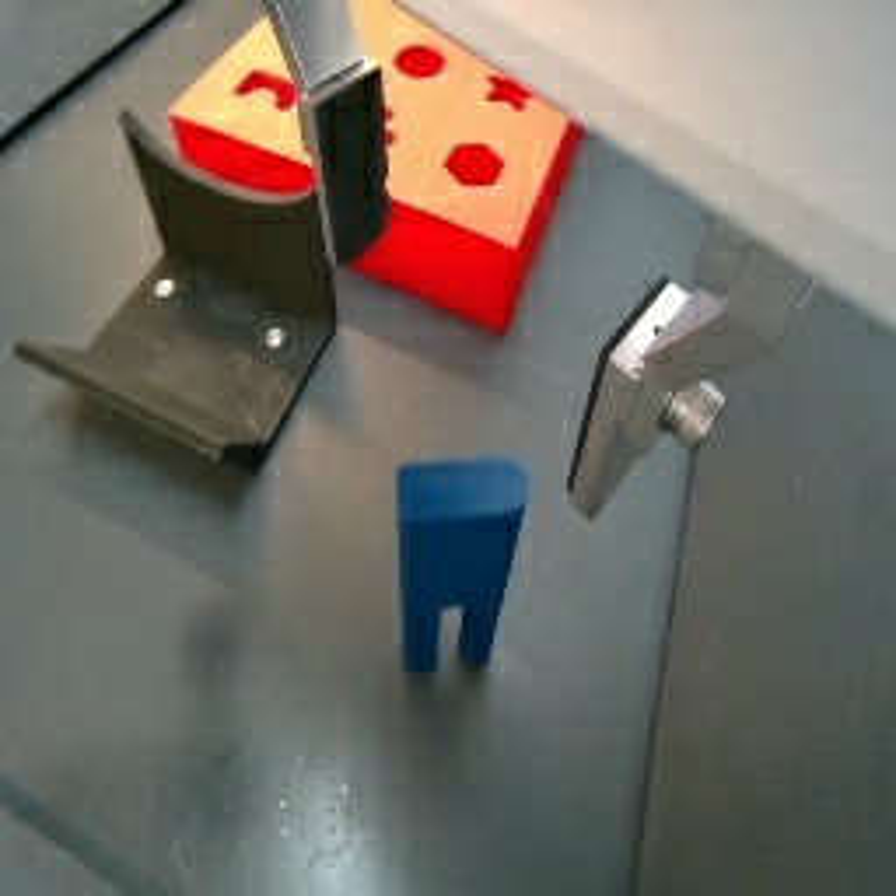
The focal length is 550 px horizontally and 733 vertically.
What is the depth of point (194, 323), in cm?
31.4
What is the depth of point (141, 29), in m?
0.475
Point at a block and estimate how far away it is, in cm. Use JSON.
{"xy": [460, 519], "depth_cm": 15.9}
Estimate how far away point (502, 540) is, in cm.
17.0
